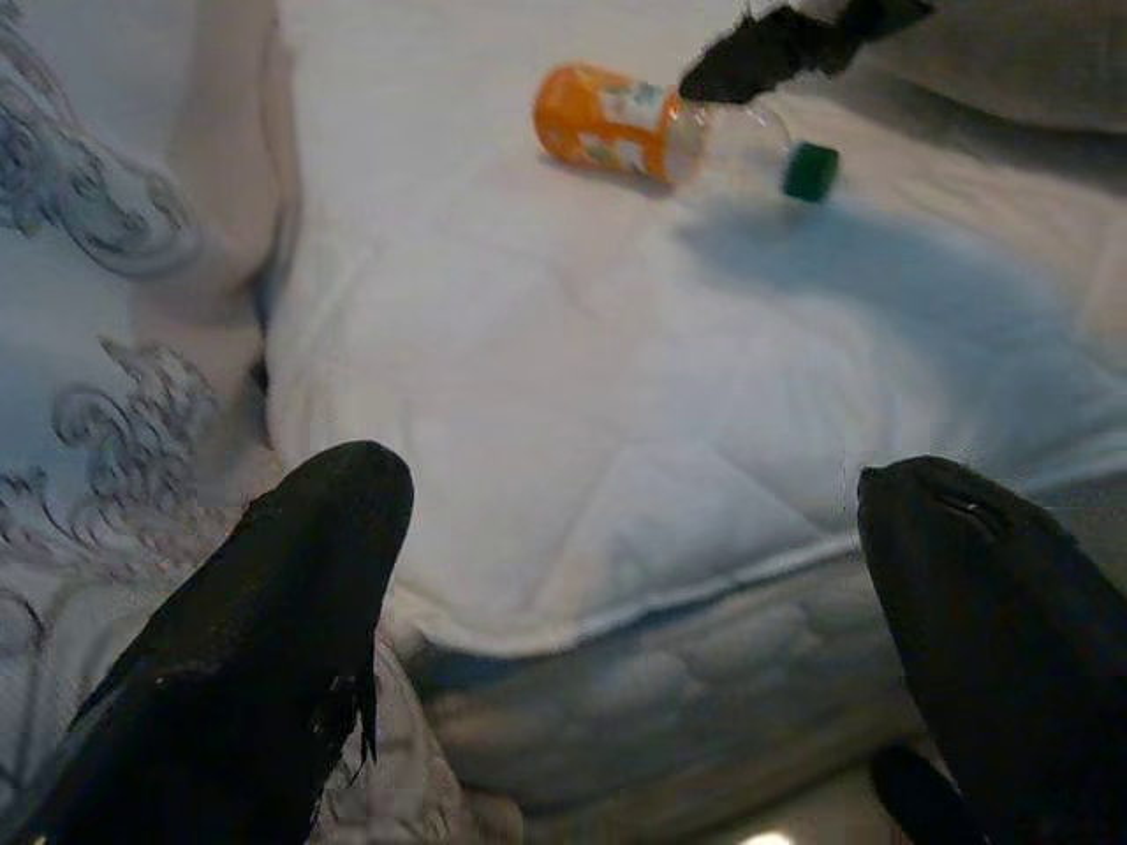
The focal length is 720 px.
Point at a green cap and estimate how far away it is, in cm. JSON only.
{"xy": [812, 168], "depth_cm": 36.9}
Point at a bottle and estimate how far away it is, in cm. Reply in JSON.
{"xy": [601, 118], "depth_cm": 40.5}
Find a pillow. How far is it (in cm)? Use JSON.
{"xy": [1039, 62], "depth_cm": 35.0}
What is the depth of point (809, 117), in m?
0.441
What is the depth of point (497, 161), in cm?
46.9
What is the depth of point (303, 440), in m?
0.374
